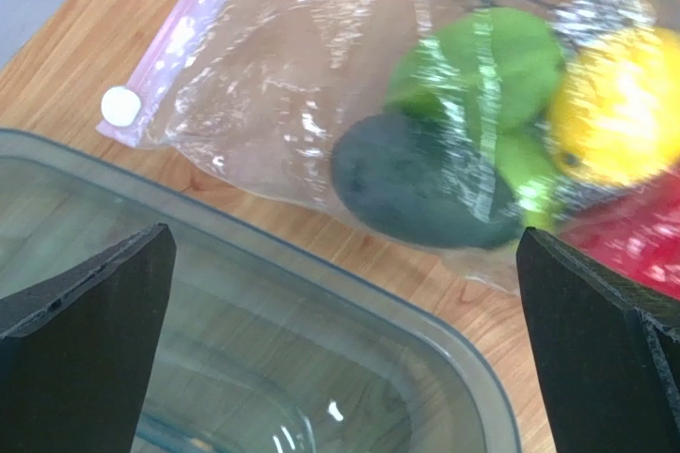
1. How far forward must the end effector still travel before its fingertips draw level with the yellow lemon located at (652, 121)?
4.0 in
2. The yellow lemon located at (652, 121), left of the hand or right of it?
right
